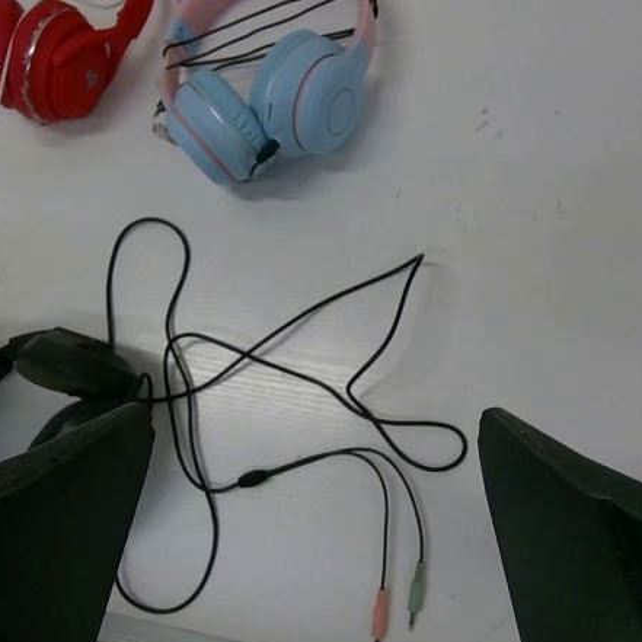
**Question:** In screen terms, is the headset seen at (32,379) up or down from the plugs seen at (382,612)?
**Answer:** up

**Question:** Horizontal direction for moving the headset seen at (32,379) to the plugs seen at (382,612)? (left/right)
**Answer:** right

